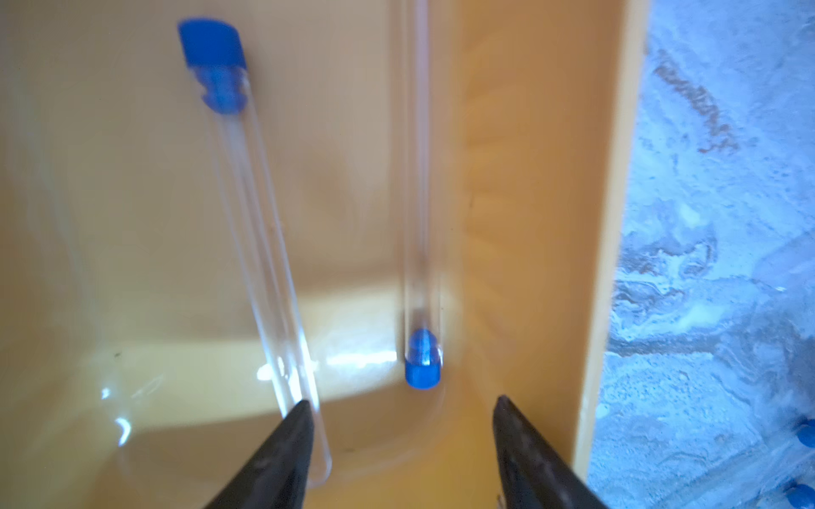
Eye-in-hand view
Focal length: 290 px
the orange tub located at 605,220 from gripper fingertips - 3 inches
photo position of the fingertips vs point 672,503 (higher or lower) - higher
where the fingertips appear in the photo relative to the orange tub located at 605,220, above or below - below
